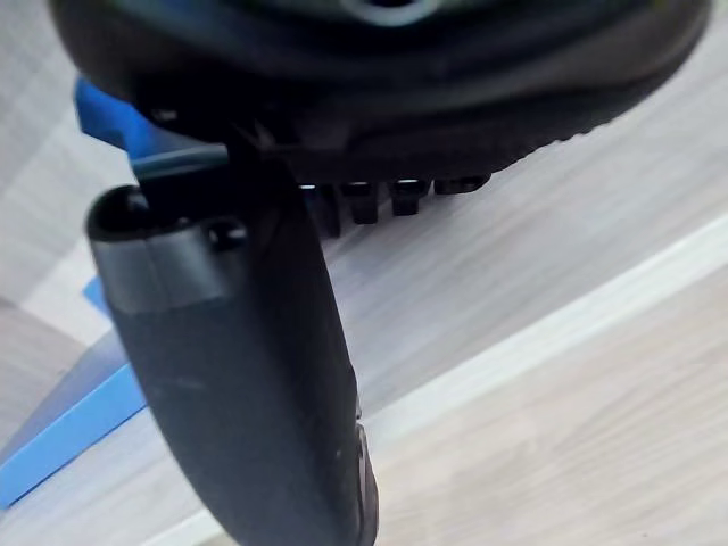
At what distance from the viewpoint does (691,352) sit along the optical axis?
111mm

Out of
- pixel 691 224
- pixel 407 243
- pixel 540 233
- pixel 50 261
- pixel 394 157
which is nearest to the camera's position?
pixel 394 157

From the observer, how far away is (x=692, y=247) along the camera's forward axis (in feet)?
0.286

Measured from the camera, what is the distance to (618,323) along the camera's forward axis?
7.7 centimetres

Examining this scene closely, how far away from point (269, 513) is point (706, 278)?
12.1 centimetres

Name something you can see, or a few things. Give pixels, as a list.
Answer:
- blue folder [68,439]

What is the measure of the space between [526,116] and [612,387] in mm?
106

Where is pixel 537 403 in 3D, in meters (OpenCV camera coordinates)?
(0.056, 0.042, 0.116)

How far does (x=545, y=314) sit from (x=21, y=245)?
0.569m

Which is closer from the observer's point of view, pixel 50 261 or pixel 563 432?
pixel 563 432

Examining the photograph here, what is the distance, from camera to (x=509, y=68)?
0.145 feet

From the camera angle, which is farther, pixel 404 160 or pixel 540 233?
pixel 540 233

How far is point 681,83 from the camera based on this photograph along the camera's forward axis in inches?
4.86

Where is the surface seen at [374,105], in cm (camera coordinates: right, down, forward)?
(0.0, -2.4, 4.8)

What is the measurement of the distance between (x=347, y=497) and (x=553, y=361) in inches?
2.75

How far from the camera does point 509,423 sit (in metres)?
0.119

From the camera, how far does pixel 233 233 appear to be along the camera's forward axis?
0.047 meters

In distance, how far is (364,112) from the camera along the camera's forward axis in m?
0.049
